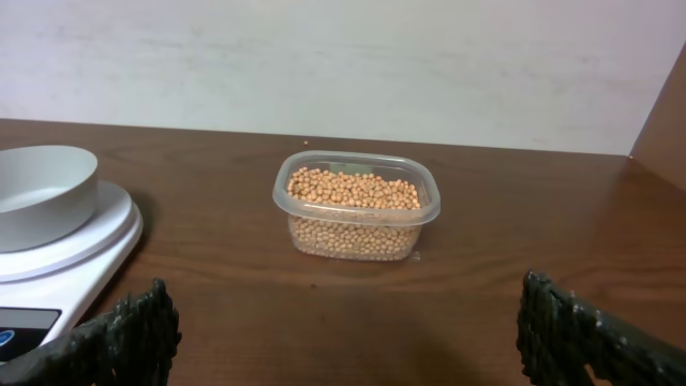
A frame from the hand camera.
Question: Where along the depth axis is the surface at column 282, row 204, counting from the camera?
1. 7 in
2. 12 in
3. 22 in
4. 4 in
Answer: 2.

Question: I want to know how far the surface at column 282, row 204 is from the brown wooden panel at pixel column 664, row 107.
1. 55 in
2. 111 in
3. 27 in
Answer: 3.

Question: What is the Euclidean distance between the plain pale wall at pixel column 343, row 64 and the surface at column 577, row 339?
1. 37 in
2. 62 in
3. 21 in
4. 13 in
Answer: 3.

Question: I'd like the distance from the camera to the plain pale wall at pixel column 343, row 64.
1. 69 in
2. 123 in
3. 22 in
4. 39 in
Answer: 3.

Question: I need to know which of the surface at column 577, row 339 and the surface at column 578, row 129 is farther from the camera.
1. the surface at column 577, row 339
2. the surface at column 578, row 129
Answer: 2.

